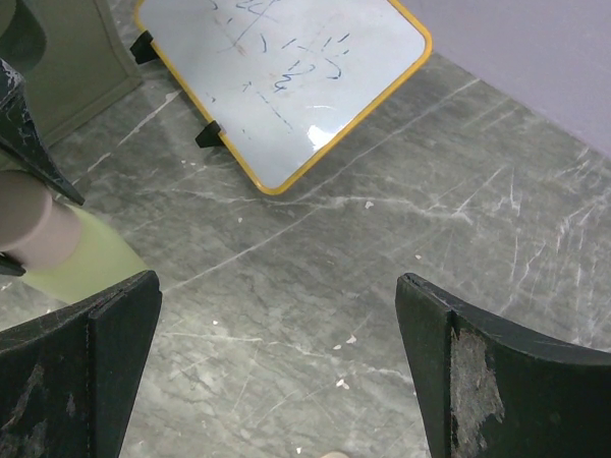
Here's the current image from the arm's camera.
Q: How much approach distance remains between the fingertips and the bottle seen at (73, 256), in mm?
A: About 64 millimeters, forward only.
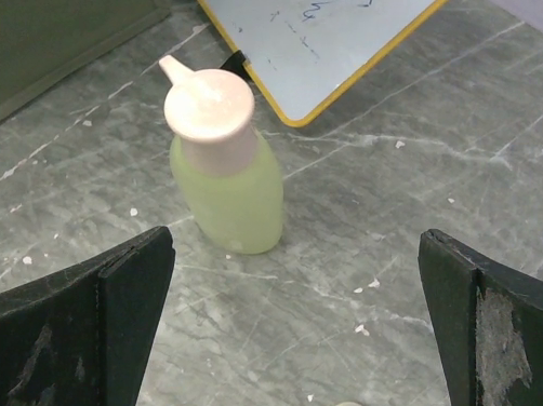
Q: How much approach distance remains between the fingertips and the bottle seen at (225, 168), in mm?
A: About 83 millimeters, forward only.
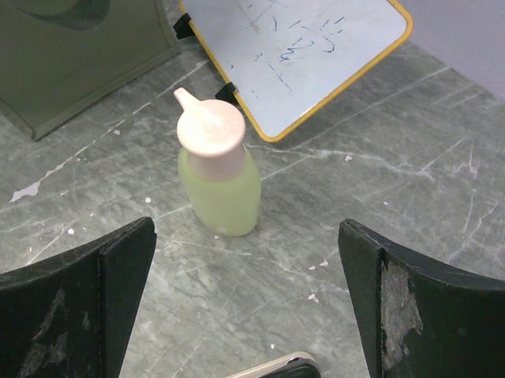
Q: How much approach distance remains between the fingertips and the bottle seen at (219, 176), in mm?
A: About 76 millimeters, forward only.
